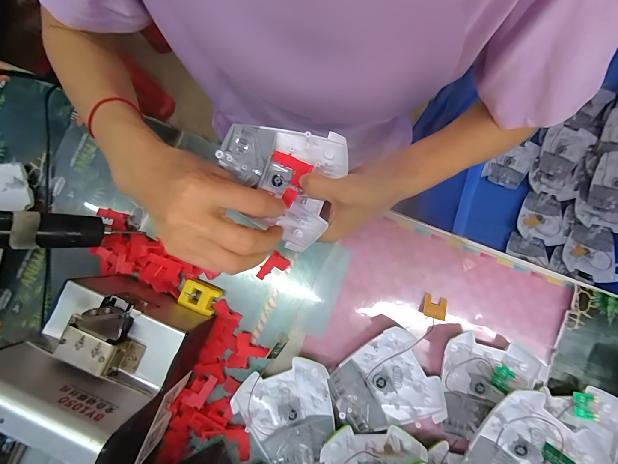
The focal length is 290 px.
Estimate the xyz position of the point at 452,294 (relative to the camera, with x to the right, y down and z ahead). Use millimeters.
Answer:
(164, 70, 339)

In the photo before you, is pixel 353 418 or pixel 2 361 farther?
pixel 353 418

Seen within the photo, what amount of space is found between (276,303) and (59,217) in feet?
0.776

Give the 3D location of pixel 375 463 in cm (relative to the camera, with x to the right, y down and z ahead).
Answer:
(6.9, 24.2, 31.7)

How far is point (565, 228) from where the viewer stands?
618 mm

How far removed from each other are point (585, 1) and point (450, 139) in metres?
0.124

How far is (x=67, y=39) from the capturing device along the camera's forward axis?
0.264m

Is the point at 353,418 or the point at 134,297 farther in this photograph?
the point at 353,418

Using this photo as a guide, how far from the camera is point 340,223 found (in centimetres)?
25.6

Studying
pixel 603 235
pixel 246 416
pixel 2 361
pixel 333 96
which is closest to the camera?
pixel 2 361

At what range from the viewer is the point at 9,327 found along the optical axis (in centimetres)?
34.3

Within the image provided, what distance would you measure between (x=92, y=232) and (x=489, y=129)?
0.421m

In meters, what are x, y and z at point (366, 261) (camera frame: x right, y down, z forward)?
(0.067, 0.034, 0.340)

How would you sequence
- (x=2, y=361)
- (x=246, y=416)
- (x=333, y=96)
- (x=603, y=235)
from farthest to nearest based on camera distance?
(x=603, y=235), (x=333, y=96), (x=246, y=416), (x=2, y=361)

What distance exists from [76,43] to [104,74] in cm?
4.0

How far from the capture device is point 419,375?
1.044 ft

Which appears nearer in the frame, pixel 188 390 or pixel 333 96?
pixel 188 390

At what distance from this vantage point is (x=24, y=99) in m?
0.362

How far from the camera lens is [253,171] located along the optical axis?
262 mm

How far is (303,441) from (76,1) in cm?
46.3

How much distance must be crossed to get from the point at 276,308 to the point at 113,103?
0.827 feet

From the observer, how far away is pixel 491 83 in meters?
0.258

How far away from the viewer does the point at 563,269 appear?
0.601 m
